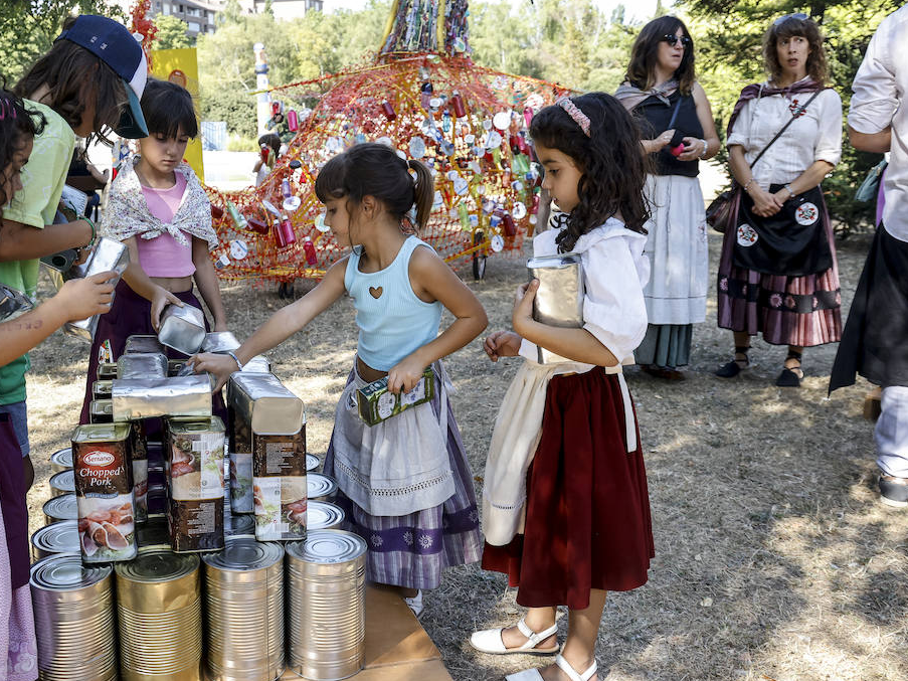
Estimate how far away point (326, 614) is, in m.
2.19
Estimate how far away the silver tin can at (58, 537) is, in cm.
232.2
